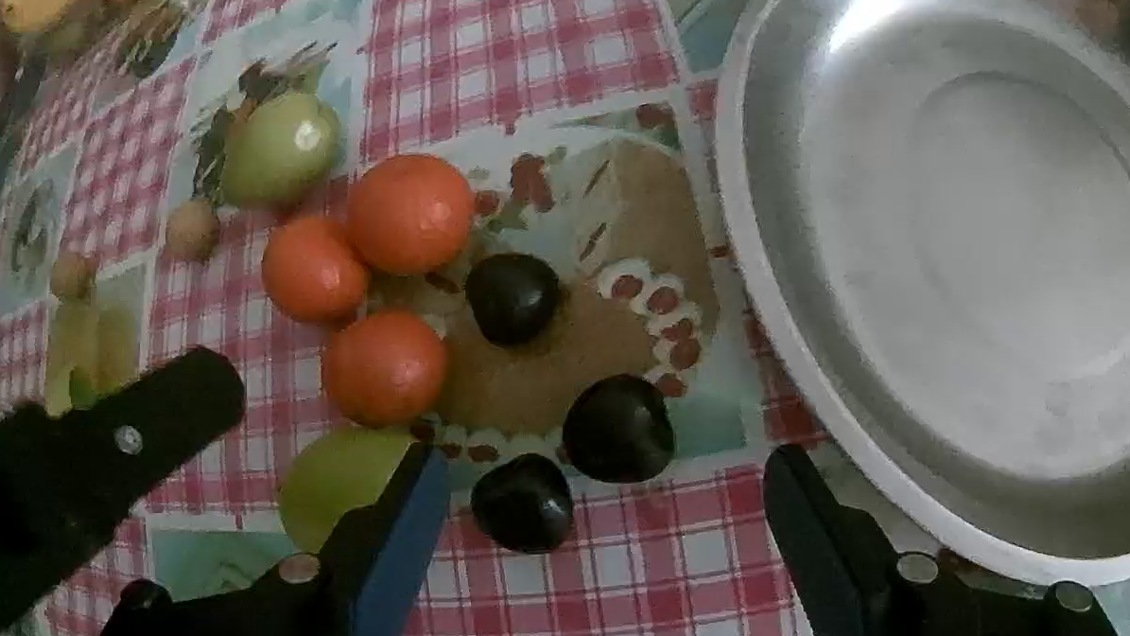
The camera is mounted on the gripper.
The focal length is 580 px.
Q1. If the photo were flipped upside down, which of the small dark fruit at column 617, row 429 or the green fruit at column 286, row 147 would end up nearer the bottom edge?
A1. the green fruit

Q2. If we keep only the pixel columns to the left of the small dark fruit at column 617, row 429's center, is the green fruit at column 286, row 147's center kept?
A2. yes

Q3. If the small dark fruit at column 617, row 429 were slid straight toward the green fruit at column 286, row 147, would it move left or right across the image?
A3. left

